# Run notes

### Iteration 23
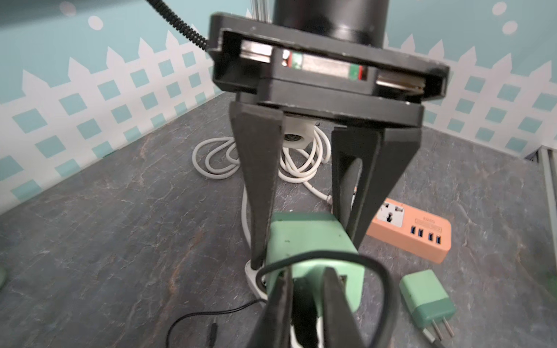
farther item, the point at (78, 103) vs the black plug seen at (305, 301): the point at (78, 103)
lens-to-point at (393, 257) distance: 32 cm
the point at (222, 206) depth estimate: 40 cm

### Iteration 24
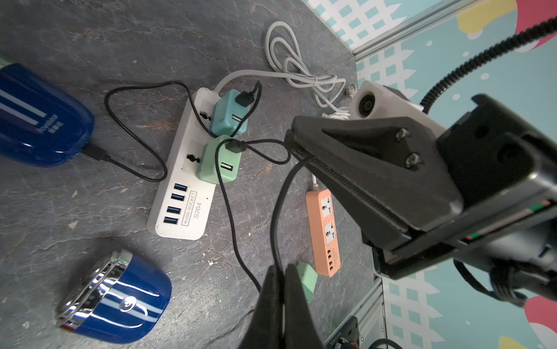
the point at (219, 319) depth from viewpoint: 24 cm

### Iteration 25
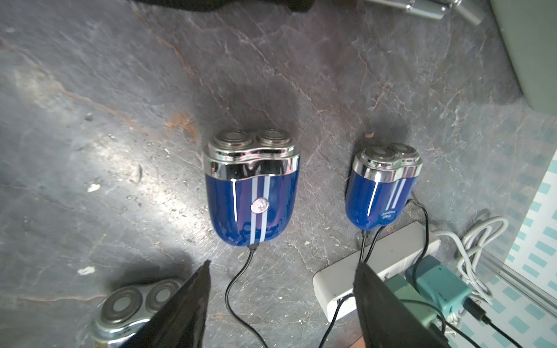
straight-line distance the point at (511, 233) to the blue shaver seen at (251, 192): 66 cm
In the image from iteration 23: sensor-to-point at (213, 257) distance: 34 cm
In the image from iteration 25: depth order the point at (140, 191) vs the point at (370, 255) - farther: the point at (370, 255)
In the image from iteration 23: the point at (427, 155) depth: 45 cm
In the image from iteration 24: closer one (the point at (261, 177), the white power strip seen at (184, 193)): the white power strip seen at (184, 193)
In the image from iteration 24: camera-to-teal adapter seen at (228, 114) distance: 20 cm
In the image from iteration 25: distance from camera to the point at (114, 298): 13 cm
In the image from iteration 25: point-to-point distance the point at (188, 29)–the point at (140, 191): 9 cm
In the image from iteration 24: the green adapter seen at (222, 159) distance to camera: 19 cm
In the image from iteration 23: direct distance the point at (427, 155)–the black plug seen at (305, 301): 46 cm
